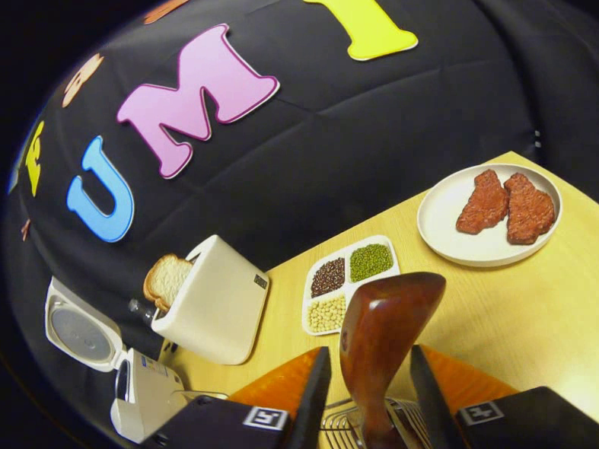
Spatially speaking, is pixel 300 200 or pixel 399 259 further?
pixel 300 200

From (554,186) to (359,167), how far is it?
15.05 inches

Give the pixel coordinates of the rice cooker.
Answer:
(139, 400)

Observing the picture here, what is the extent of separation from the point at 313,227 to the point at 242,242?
0.187 m

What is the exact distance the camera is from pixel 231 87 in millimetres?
415

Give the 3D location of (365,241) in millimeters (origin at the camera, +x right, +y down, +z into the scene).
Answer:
(102, 30, 364)

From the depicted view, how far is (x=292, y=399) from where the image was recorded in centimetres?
7.7

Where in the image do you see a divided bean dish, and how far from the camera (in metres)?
(349,281), 0.316 metres

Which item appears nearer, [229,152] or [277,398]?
[277,398]

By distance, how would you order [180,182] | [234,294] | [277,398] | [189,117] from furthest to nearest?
1. [180,182]
2. [189,117]
3. [234,294]
4. [277,398]

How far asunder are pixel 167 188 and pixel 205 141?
16.3 centimetres

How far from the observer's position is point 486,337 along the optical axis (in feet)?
0.473

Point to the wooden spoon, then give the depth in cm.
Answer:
(383, 334), 6.7 cm

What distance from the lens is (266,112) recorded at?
0.446 meters

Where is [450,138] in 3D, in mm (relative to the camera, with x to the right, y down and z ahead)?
(323, -235, 441)

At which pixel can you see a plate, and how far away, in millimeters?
(441, 228), 280 millimeters

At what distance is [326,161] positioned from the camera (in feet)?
1.629

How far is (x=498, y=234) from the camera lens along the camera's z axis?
0.210 metres

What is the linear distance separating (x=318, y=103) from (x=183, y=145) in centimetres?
31.0

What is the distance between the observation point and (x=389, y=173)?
0.500 metres

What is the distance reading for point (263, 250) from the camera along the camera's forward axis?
61.9cm
